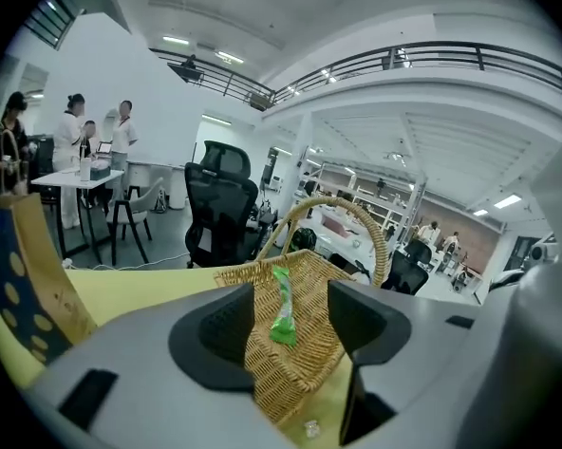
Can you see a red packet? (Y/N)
N
How far back from the lens is the spot at pixel (378, 265) (millimeters)?
Around 116 mm
Estimate the camera's range to the green packet. Answer in millimeters.
Around 156 mm
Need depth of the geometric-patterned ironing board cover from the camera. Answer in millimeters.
I can't spot any geometric-patterned ironing board cover.
